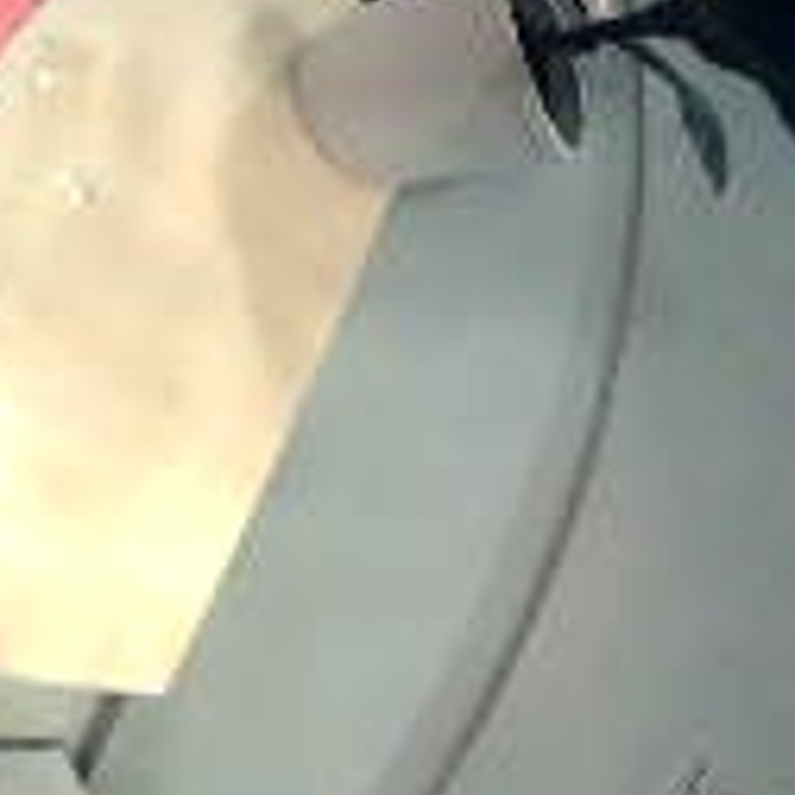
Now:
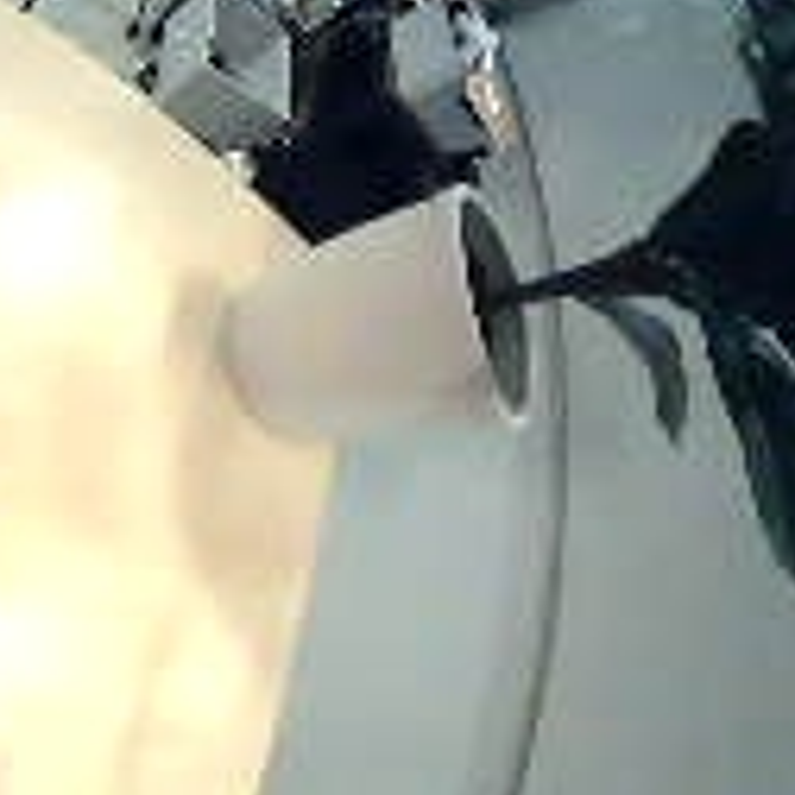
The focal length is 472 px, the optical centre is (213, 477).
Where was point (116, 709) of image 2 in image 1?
[125, 334]
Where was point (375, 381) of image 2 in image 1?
[421, 74]
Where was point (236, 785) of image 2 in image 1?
[229, 489]
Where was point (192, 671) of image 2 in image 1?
[207, 335]
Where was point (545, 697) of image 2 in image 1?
[562, 554]
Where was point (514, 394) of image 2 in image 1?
[567, 133]
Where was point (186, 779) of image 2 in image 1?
[179, 450]
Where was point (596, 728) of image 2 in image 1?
[609, 599]
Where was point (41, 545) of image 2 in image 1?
[90, 150]
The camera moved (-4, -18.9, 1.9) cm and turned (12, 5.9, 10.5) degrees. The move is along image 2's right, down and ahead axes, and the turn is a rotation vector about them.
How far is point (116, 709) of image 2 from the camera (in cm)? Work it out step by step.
Match in image 1: (125, 334)
Lens distortion: too large to triangulate
Estimated depth ≈ 32.3 cm
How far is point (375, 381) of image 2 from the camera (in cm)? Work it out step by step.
Match in image 1: (421, 74)
Lens distortion: too large to triangulate
Estimated depth ≈ 31.2 cm
